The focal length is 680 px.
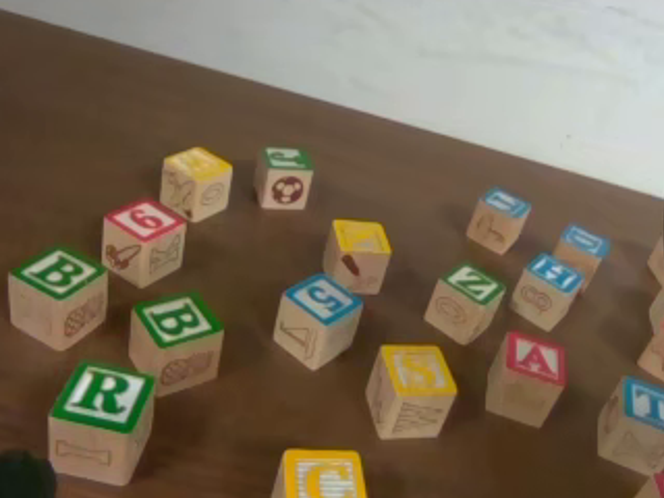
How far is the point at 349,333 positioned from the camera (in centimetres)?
33.7

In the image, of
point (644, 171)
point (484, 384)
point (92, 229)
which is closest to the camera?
point (484, 384)

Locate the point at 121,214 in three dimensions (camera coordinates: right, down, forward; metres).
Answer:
(-0.106, -0.017, 0.353)

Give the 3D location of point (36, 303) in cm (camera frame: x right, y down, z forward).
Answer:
(-12.7, 2.4, 30.2)

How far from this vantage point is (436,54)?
569mm

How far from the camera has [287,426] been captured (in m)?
0.304

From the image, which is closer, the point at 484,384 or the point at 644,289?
the point at 484,384

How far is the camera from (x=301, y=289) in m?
0.334

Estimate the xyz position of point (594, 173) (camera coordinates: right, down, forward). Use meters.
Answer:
(0.242, -0.070, 0.602)

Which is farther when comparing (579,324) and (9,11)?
(9,11)

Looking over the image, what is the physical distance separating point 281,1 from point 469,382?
0.371m

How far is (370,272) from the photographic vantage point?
38.3 centimetres

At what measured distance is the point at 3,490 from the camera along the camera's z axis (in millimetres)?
82

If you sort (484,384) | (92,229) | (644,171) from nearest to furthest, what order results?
(484,384), (92,229), (644,171)

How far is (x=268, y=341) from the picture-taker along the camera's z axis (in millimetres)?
345

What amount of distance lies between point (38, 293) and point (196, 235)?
0.121 metres

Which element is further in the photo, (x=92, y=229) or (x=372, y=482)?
(x=92, y=229)

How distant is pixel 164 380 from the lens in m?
0.297

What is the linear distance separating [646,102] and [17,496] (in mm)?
588

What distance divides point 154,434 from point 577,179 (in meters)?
0.449

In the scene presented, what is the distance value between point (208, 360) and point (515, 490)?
15.0 cm

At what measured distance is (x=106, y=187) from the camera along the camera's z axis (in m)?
0.427

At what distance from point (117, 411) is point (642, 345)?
315mm
